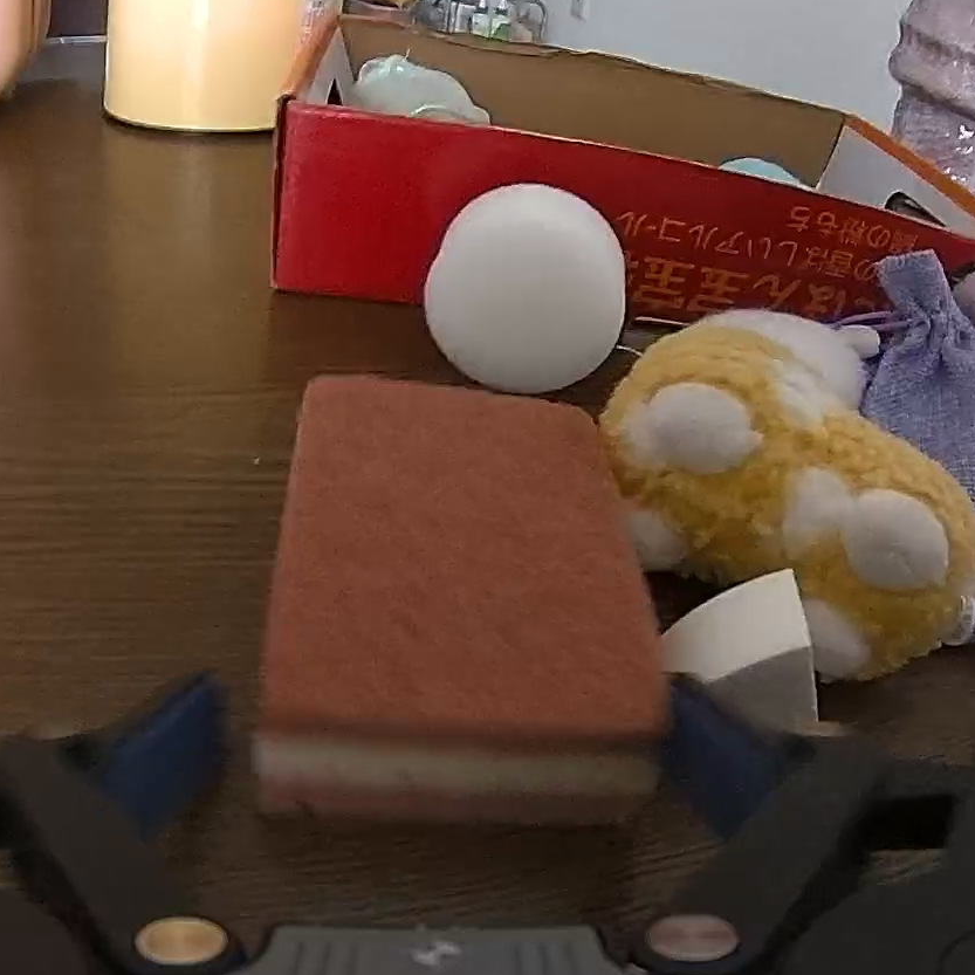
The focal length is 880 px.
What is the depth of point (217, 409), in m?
0.24
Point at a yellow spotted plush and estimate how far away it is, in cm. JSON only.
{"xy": [748, 461], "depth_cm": 18.2}
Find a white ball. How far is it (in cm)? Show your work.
Location: (527, 281)
Edge pixels: (425, 289), (624, 289)
Size in the image = 624 - 425 = 199 px
Actual size: about 5.9 cm
Depth = focal length * actual size / size in the image = 880 * 5.9 / 199 = 26.1 cm
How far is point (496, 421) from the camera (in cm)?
19.0
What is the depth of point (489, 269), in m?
0.25
